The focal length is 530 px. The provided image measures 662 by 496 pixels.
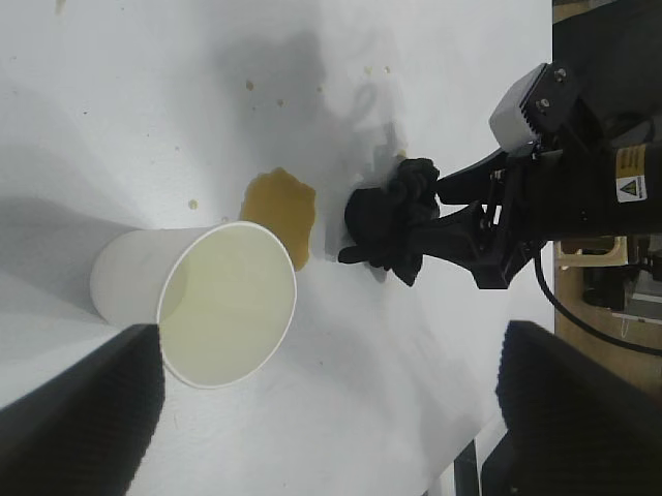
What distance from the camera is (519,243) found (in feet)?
1.07

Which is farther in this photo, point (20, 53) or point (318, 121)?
point (318, 121)

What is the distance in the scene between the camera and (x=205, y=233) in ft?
0.69

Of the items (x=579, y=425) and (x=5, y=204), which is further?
(x=5, y=204)

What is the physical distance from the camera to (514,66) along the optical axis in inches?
23.59

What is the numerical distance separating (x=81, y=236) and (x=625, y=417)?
0.23 m

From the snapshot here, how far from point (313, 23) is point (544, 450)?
31.2 cm

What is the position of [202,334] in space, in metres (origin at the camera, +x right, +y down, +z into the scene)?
(-0.065, 0.049, 0.256)

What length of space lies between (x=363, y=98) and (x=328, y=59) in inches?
1.80

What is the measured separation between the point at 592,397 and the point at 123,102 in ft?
0.79

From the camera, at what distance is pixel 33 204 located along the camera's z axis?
0.23 meters

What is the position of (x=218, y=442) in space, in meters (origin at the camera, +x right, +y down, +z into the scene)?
(-0.070, 0.125, 0.319)

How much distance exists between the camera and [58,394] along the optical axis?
0.09 meters

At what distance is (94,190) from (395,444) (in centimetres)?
34.5

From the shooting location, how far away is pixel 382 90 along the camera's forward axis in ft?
1.36

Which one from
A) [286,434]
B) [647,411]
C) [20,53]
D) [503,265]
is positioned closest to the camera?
[647,411]

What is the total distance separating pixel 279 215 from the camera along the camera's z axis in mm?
342

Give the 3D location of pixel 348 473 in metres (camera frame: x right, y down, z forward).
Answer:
(0.009, 0.189, 0.420)

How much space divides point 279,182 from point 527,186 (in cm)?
15.1

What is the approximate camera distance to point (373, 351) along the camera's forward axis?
1.424 feet

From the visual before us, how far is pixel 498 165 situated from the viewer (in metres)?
0.35

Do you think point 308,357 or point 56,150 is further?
point 308,357

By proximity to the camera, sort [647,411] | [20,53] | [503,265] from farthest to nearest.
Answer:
[503,265]
[20,53]
[647,411]
